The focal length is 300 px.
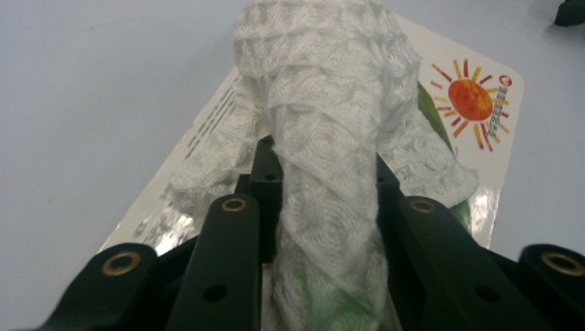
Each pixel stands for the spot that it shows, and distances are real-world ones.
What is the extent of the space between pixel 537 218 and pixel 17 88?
24.4 centimetres

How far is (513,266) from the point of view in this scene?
0.07 m

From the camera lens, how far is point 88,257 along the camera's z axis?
11.3cm

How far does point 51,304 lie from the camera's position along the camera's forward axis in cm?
10.7

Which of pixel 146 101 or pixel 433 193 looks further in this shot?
pixel 146 101

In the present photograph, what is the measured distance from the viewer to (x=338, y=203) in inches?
2.76

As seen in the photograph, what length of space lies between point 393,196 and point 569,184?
12.8 centimetres

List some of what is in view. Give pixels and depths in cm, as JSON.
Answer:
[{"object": "card-like board book", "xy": [475, 104], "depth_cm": 14.2}]

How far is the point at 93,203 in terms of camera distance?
0.392 ft

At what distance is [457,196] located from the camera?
0.341 ft

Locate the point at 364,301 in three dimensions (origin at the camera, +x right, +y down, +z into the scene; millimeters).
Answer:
(17, 32, 71)

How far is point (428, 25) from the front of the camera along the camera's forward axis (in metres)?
0.17

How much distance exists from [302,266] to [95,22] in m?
0.16

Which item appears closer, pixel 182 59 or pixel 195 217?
pixel 195 217

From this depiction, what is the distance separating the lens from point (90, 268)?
0.06m

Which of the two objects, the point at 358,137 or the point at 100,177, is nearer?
the point at 358,137

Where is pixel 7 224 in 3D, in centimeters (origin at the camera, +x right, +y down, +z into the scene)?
(-10.9, 2.2, 11.4)

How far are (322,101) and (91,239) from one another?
4.08 inches
